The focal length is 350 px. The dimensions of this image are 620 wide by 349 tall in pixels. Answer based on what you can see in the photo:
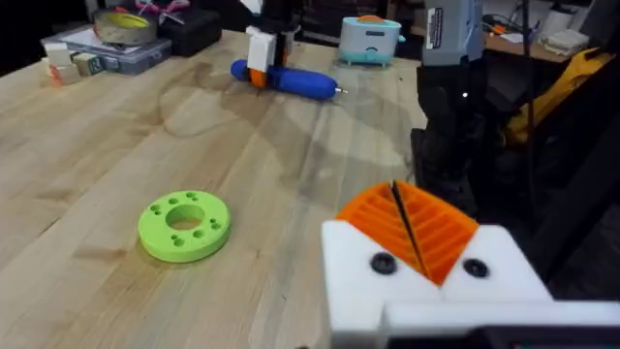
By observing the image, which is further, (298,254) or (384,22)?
(384,22)

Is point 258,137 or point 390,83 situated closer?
point 258,137

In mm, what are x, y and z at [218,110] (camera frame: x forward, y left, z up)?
(582, 147, 112)

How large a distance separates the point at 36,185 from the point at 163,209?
0.165 metres

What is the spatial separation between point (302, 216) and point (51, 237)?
251 mm

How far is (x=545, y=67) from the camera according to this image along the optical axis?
63.31 inches

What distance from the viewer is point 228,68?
732 millimetres

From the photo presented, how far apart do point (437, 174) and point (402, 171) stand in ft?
0.156

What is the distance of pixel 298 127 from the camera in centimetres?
56.6

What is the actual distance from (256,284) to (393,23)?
2.344 ft

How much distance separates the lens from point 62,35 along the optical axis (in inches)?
26.89

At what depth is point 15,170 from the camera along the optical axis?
41.5cm

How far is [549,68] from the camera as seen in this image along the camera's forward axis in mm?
1597

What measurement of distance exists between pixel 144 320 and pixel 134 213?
0.434 ft

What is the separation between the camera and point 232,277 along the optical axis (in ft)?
1.073

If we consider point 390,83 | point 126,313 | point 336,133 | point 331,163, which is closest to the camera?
point 126,313

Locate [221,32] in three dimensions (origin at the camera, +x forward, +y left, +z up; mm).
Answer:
(865, 211, 356)

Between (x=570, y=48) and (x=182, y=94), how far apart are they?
5.770 ft

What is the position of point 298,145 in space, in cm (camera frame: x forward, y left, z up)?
(52.1, 1.2, 4.8)

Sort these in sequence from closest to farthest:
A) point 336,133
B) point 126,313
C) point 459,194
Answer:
point 126,313, point 459,194, point 336,133

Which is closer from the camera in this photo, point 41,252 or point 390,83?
point 41,252

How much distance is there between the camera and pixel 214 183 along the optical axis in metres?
0.432

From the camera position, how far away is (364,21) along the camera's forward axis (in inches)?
31.26
